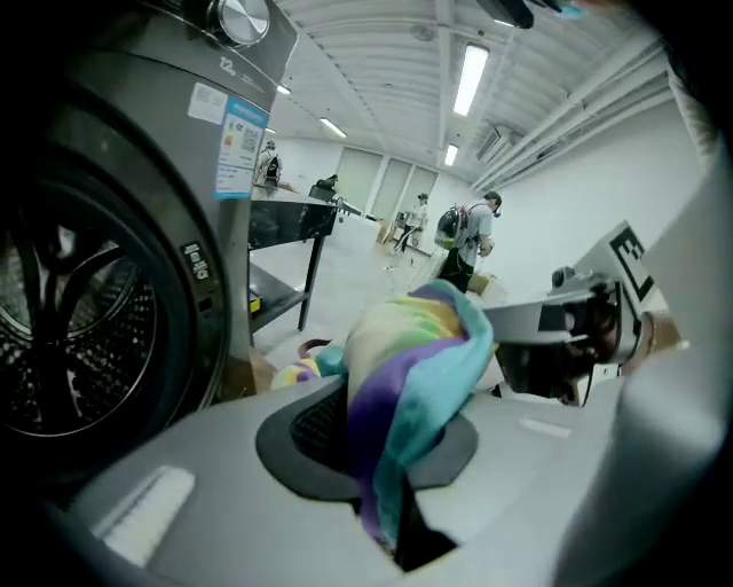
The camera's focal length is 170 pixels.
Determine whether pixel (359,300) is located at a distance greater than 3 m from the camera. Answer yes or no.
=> no
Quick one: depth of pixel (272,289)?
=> about 89.5 cm
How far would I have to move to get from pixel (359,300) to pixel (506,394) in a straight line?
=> about 164.1 cm
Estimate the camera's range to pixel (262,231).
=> about 45.7 cm
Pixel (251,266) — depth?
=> about 100.1 cm
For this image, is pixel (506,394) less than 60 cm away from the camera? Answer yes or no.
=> no
